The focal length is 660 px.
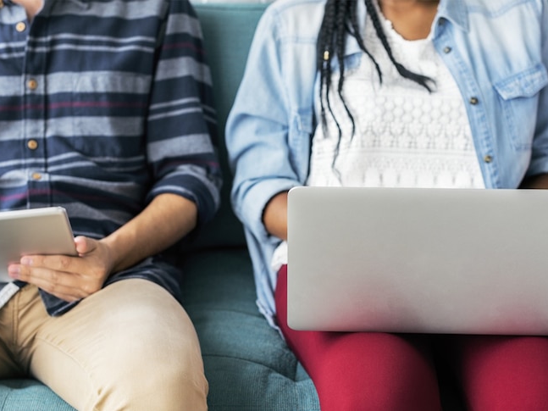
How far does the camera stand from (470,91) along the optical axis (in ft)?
3.91

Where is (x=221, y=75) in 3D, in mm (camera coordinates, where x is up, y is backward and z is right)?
(282, -1431, -114)

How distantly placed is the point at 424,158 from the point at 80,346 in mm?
652

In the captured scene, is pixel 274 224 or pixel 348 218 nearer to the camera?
pixel 348 218

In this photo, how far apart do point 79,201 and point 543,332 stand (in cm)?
79

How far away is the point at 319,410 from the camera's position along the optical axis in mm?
957

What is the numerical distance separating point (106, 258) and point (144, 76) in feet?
1.29

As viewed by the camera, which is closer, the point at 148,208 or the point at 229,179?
the point at 148,208

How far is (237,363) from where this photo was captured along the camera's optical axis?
1.04m

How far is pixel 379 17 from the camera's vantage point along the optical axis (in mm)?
1227

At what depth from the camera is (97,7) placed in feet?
4.10

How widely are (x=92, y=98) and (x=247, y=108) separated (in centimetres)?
29

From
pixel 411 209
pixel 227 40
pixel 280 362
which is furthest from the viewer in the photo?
pixel 227 40

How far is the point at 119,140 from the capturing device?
123 cm

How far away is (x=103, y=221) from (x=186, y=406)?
0.46m

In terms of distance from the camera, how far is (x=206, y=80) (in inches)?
53.0

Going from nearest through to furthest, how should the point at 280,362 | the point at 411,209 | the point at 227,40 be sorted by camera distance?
the point at 411,209
the point at 280,362
the point at 227,40

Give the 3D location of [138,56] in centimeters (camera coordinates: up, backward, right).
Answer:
(28, -125, -26)

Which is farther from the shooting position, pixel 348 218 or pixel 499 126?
pixel 499 126

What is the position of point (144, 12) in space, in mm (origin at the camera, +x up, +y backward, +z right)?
(373, -1266, -251)

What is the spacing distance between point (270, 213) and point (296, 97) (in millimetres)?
221

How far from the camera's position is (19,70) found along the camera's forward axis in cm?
119

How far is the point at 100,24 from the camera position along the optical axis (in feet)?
4.06
